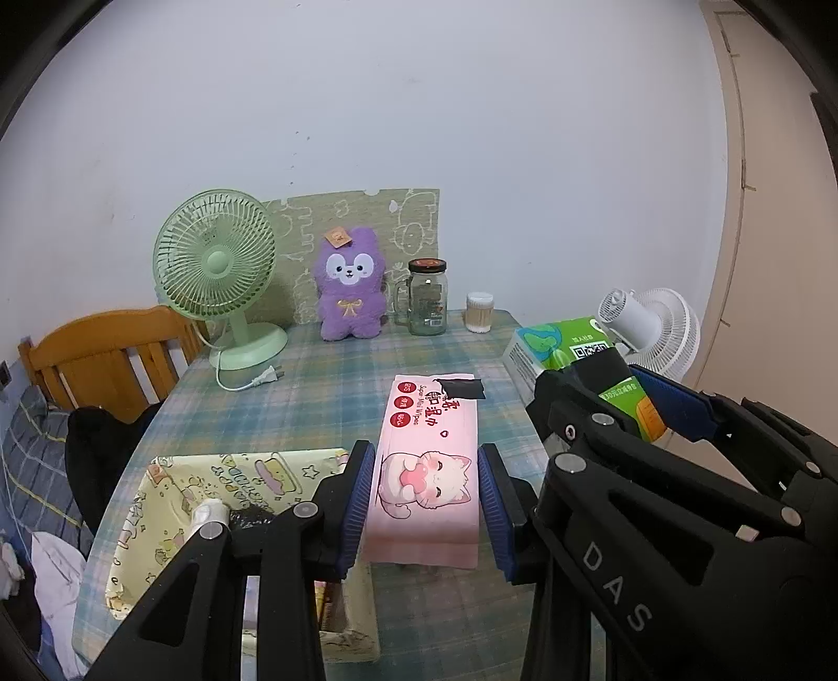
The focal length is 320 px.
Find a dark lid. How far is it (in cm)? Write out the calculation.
Position in the image: (423, 265)
Endpoints: (408, 265), (446, 265)
Size in pixels = 446 - 408 = 38 px
Real size: about 6.9 cm
Depth = focal length * real size / size in pixels = 320 * 6.9 / 38 = 58.1 cm
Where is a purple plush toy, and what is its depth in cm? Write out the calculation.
Position in the image: (347, 273)
Endpoints: (317, 285), (382, 281)
Size in pixels = sqrt((382 - 317)^2 + (285 - 281)^2) = 65 px
Real size: about 12.6 cm
Depth = focal length * real size / size in pixels = 320 * 12.6 / 65 = 62.0 cm
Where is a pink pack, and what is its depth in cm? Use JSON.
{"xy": [423, 516], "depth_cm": 10.3}
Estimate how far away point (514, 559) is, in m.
0.063
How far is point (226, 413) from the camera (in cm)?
42.2
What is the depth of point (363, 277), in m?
0.582
